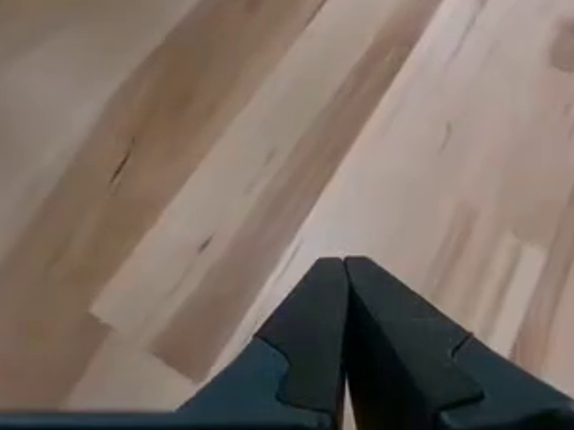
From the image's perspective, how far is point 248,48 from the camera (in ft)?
0.846

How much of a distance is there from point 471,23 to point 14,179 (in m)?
0.210

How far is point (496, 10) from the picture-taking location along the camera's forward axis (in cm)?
29.3

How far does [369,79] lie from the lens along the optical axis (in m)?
0.263

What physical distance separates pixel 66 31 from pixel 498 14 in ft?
0.645

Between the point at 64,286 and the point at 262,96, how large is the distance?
0.105 metres

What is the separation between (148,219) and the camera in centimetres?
22.2

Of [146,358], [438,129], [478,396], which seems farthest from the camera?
[438,129]

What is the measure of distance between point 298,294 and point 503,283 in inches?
6.65

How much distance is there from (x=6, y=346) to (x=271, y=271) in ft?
0.291

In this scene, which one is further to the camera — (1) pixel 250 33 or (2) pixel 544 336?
(1) pixel 250 33

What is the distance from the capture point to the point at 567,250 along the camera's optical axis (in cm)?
24.8

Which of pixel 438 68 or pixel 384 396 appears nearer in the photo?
pixel 384 396

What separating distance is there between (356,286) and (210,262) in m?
0.133

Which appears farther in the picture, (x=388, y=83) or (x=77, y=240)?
(x=388, y=83)

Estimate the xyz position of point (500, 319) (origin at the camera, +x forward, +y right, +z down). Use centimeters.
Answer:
(23.1, 7.9, 3.8)

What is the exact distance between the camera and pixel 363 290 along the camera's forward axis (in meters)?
0.091

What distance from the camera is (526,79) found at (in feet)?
0.917

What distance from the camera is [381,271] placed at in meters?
0.099

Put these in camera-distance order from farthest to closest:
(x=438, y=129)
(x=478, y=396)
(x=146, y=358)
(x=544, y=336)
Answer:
(x=438, y=129), (x=544, y=336), (x=146, y=358), (x=478, y=396)

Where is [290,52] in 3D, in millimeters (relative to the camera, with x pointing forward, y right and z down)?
(261, 2, -69)

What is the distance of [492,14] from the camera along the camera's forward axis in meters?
0.292

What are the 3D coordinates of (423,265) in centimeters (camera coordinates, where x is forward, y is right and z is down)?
(23.4, 5.1, 1.9)
